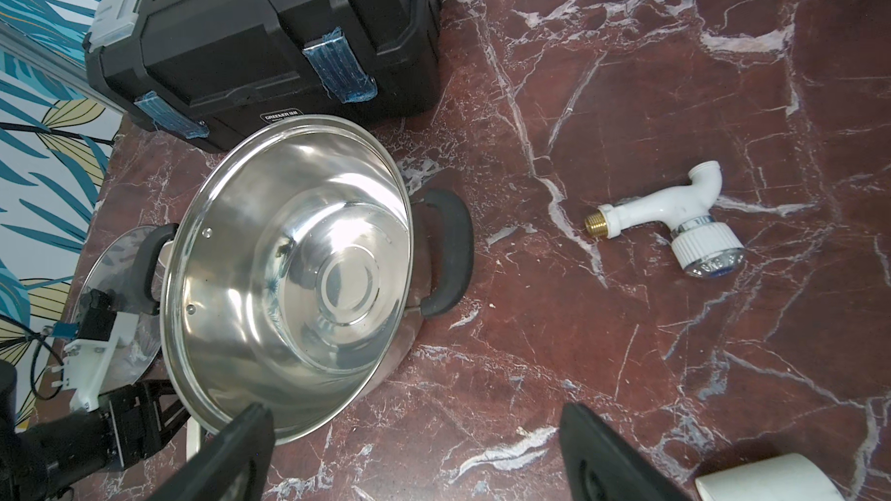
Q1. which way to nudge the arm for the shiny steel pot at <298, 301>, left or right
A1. left

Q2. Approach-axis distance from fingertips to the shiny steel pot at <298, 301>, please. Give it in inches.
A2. 10.3

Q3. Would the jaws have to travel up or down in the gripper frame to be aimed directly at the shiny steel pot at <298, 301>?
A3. down

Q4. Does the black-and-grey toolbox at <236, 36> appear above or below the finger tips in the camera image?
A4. above

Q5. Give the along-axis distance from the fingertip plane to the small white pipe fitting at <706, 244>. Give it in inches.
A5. 6.0

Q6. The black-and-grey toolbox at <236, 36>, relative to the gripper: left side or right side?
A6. left

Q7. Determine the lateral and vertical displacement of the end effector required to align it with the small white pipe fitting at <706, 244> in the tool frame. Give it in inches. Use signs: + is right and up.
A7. (8.4, -1.1)

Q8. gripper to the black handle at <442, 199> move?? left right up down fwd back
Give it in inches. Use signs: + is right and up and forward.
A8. (0.7, 0.1, 6.1)

